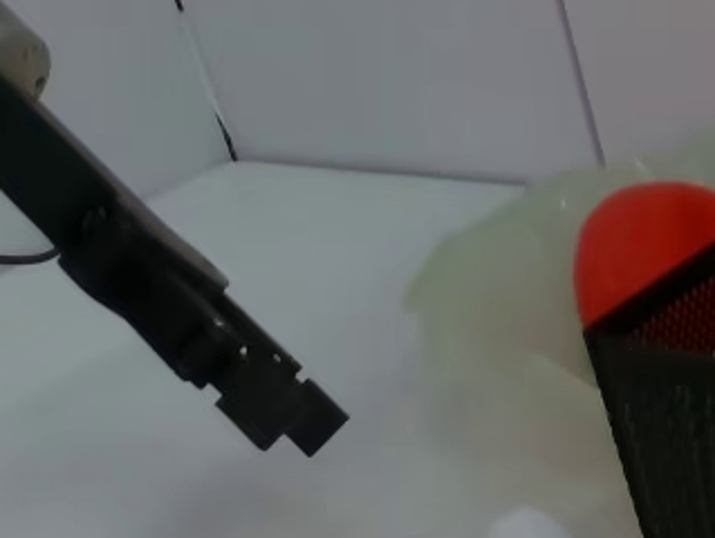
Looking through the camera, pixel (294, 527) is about 52.0 centimeters away.
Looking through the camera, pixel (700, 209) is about 51.3 centimeters away.
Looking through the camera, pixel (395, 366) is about 62.8 centimeters away.
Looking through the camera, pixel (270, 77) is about 96.1 centimeters away.
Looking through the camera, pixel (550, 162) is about 77.0 centimeters away.
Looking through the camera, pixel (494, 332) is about 57.9 centimeters away.
